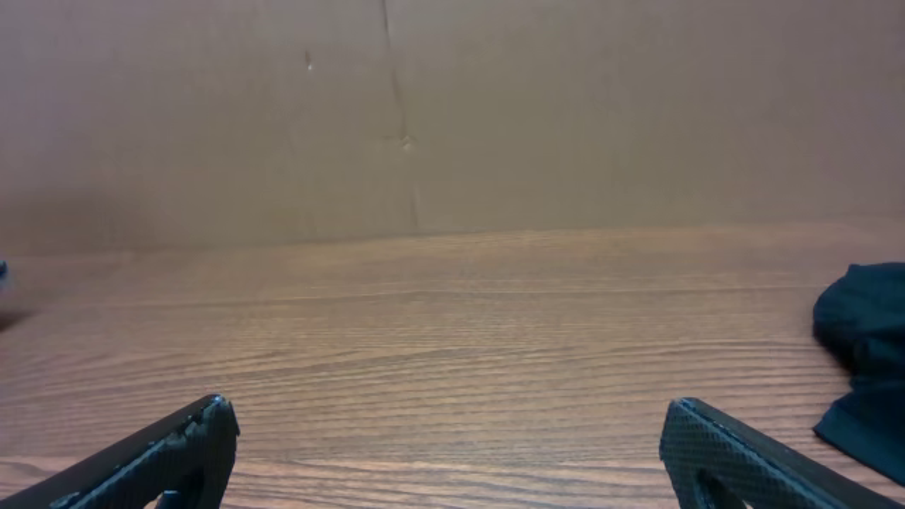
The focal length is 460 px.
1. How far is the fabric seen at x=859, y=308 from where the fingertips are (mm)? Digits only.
416
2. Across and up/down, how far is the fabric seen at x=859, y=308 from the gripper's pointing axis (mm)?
right by 321 / down by 117
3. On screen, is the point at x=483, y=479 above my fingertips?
no
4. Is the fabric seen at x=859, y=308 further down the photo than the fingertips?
no
